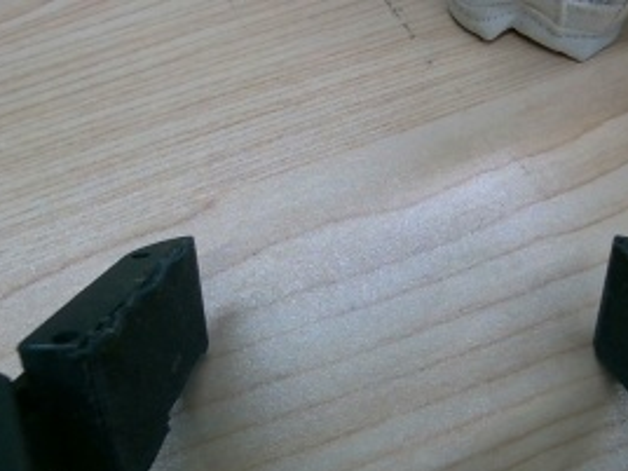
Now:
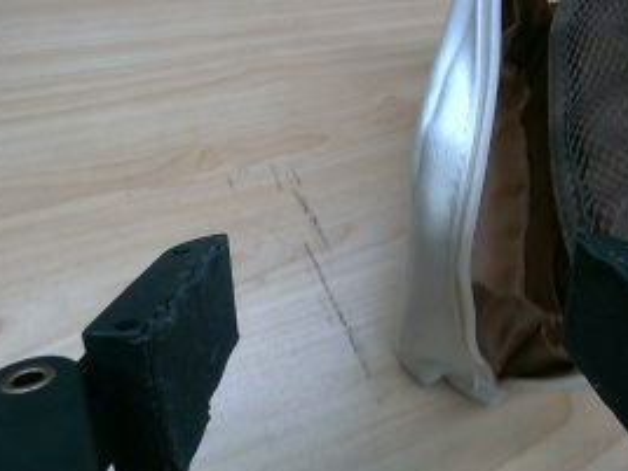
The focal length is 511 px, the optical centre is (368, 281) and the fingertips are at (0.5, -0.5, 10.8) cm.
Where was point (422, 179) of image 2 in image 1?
out of view
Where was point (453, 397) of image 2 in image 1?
[530, 52]
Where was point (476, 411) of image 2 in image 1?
[563, 68]
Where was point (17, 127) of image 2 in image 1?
out of view
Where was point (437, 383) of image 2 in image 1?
[504, 36]
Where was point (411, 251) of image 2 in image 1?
out of view
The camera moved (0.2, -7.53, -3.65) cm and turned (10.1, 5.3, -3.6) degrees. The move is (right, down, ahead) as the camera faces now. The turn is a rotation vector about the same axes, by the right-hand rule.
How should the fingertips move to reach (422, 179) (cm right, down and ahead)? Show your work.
Match in image 1: out of view, so can't triangulate
Estimated depth ≈ 12.0 cm
Right of the camera = (x − centre x) × depth ÷ focal length = (422 − 368) × 12.0 ÷ 511 = 1.3 cm
Down from the camera = (y − centre y) × depth ÷ focal length = (179 − 281) × 12.0 ÷ 511 = -2.4 cm
From the fingertips = (right, down, depth) − fingertips = (1.3, -2.4, 12.0) − (0.5, -0.5, 10.8) = (0.8, -1.9, 1.2) cm
Would closing now pinch that exact spot? no
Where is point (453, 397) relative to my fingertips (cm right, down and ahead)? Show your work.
Match in image 1: (530, 52)
Lens distortion: small
With the camera's turn undone = (530, 52) rotated by (-10.1, -5.3, 3.6) degrees = (482, 165)
Disparity in y = 165 − 397 = -232 px
Pixels from centre = 165 − 281 = -116 px
Depth = (focal length × move down − pixels from centre × move ahead) ÷ disparity = (511 × (-7.53) − (-116) × (-3.65)) ÷ (-232) = (-3847.83 − 423.4) ÷ (-232) = -4271.23 ÷ (-232) = 18.4 cm
Right of the camera = (x − centre x) × depth ÷ focal length = (453 − 368) × 18.4 ÷ 511 = 3.1 cm
Down from the camera = (y − centre y) × depth ÷ focal length = (397 − 281) × 18.4 ÷ 511 = 4.2 cm
From the fingertips = (right, down, depth) − fingertips = (3.1, 4.2, 18.4) − (0.5, -0.5, 10.8) = (2.6, 4.7, 7.6) cm
Would closing now pinch that exact spot? no
